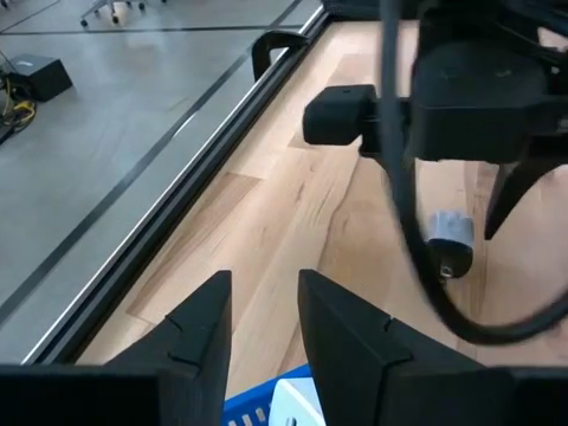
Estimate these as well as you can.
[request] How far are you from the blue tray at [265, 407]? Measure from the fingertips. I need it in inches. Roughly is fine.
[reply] 4 inches.
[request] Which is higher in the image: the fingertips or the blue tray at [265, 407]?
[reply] The fingertips.
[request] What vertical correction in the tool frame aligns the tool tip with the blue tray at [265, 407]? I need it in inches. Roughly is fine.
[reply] Down 3 inches.
